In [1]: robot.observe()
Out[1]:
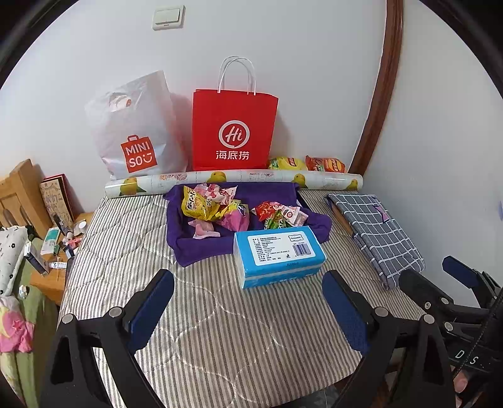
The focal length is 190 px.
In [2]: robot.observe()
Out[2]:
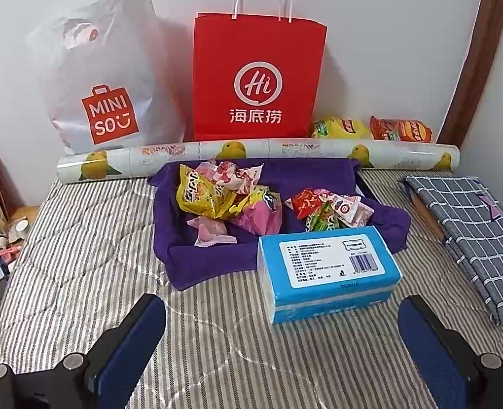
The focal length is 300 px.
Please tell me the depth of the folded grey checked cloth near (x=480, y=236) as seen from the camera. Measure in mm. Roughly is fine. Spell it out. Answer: four hundred twenty-four millimetres
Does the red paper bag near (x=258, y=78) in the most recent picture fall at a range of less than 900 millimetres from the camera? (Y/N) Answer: Y
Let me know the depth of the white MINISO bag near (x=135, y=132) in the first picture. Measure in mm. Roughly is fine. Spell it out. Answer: three hundred eighty-nine millimetres
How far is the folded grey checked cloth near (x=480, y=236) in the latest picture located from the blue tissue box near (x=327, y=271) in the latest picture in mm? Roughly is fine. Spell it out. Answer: three hundred thirty-nine millimetres
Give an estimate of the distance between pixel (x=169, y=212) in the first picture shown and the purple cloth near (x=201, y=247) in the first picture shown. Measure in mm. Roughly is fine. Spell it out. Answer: one hundred fifteen millimetres
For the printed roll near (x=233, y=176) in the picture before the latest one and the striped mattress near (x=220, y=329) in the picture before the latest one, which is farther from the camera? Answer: the printed roll
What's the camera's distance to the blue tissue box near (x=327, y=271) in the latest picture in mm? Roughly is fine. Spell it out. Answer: three hundred seventeen millimetres
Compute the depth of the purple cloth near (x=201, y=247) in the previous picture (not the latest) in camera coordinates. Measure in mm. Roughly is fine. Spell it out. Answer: three hundred fifty-three millimetres
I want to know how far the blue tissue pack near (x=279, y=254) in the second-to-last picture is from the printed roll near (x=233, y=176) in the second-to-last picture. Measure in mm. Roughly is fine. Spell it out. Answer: two hundred eighty millimetres
